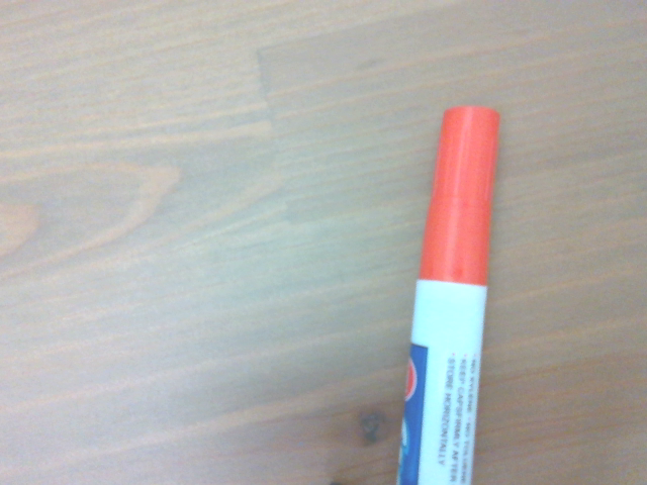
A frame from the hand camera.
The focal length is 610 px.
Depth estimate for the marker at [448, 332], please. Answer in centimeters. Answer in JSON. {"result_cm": 13.0}
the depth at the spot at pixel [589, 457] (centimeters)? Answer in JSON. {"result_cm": 14.3}
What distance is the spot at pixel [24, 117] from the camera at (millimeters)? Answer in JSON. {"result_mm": 154}
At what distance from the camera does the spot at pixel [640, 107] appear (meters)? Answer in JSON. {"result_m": 0.147}
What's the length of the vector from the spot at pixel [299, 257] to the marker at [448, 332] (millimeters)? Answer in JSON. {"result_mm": 40}
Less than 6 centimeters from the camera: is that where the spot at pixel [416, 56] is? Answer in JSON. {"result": false}
